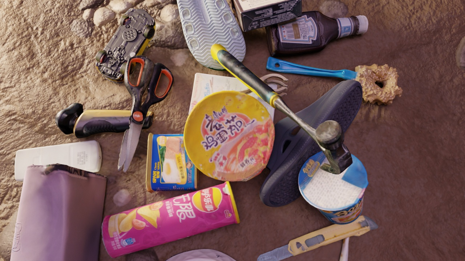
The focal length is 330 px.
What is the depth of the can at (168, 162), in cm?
57.9
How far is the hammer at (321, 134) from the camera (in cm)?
50.7
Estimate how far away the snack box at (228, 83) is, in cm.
62.4
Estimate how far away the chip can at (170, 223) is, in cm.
54.5
